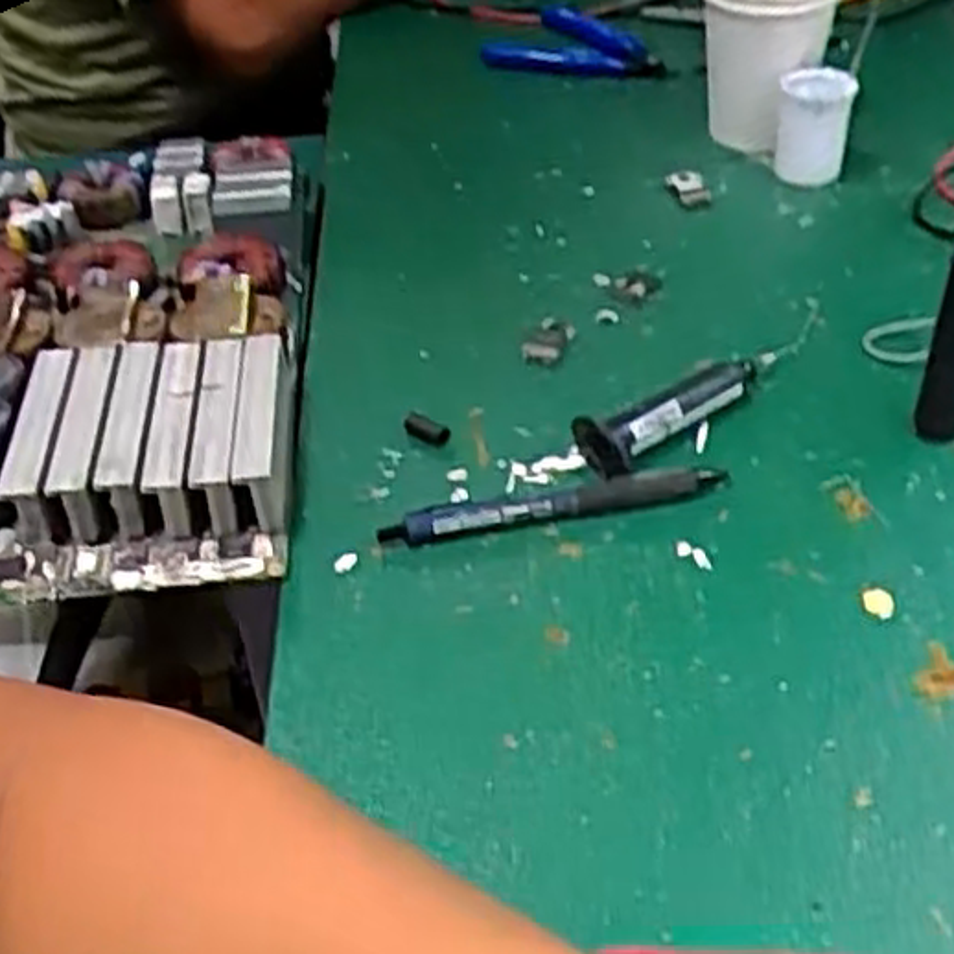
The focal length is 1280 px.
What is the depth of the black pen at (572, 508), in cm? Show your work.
Edge pixels: (376, 534), (726, 474)
Physical span parallel to the image plane ≈ 14.1 cm
Span in pixels = √((726 - 376)² + (534 - 474)²) = 355 px
Depth = focal length · physical span / span in pixels = 1280 · 14.1 / 355 = 50.8 cm
